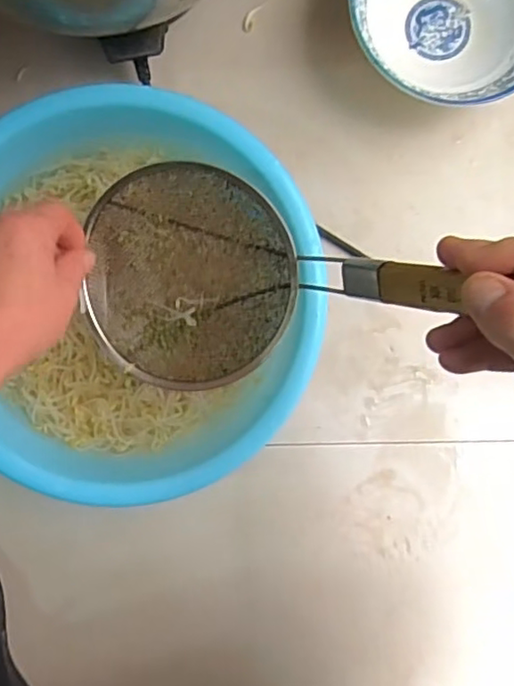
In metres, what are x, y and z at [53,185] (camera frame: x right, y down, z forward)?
(-0.189, -0.146, 0.560)

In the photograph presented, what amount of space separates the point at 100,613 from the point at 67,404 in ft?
0.75

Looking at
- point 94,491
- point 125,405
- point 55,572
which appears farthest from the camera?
point 55,572

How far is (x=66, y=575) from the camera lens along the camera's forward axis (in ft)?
2.02

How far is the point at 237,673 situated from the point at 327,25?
26.53 inches

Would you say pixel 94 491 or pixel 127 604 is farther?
pixel 127 604

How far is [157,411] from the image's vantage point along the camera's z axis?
0.56 m

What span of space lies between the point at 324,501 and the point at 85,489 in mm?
245

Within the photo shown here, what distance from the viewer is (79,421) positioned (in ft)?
1.81

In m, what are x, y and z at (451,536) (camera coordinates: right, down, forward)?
(0.192, 0.192, 0.627)

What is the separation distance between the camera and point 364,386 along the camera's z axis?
0.63 meters

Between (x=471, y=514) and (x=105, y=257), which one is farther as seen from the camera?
(x=471, y=514)

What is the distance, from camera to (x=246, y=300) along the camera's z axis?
51.9 cm

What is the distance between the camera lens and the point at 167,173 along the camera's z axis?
1.571ft

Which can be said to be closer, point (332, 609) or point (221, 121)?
point (221, 121)

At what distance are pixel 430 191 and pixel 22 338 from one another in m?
0.45

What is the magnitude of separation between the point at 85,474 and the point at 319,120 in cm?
41.3

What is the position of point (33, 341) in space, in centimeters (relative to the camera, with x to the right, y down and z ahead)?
(-12.9, -0.1, 35.1)

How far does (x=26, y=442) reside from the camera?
1.734ft

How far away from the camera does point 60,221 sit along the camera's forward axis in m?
0.39

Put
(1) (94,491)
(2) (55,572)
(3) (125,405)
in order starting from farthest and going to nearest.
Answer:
(2) (55,572)
(3) (125,405)
(1) (94,491)

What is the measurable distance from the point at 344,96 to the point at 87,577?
555 mm

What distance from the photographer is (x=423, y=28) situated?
0.62 meters
